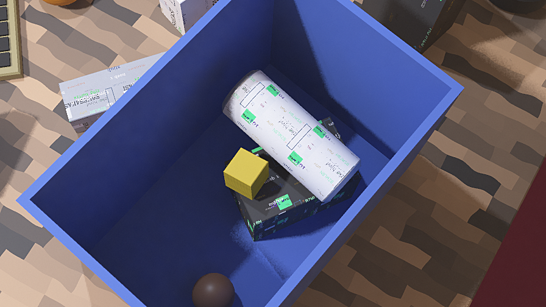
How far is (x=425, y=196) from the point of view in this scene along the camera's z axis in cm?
79.7

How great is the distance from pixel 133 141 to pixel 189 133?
0.407 feet

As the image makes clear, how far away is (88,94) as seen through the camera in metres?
0.782

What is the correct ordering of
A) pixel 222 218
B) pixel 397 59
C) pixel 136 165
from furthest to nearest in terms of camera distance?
pixel 222 218
pixel 136 165
pixel 397 59

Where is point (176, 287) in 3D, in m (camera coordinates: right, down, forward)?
(-0.098, 0.136, 0.756)

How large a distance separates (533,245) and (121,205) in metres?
1.084

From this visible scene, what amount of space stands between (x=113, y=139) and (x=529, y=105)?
478mm

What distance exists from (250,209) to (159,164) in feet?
0.384

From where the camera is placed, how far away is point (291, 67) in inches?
31.50

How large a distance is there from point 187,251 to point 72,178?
0.660 feet

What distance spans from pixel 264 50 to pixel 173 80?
6.98 inches

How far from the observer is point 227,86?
76.7 cm

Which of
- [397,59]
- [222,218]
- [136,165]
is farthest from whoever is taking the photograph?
[222,218]

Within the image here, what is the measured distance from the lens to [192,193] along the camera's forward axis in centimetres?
78.7

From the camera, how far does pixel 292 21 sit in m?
0.710

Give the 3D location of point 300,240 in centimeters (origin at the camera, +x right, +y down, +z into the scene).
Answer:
(2.9, 9.1, 77.5)

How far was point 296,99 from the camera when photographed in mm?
824

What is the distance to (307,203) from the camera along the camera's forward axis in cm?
71.7

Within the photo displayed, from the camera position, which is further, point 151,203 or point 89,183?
point 151,203

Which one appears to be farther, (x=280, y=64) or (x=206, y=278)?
(x=280, y=64)

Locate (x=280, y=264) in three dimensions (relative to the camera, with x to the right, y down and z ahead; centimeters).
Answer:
(0.7, 11.4, 76.7)

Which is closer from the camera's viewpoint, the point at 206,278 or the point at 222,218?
the point at 206,278

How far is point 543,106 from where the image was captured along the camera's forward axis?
83.5 cm
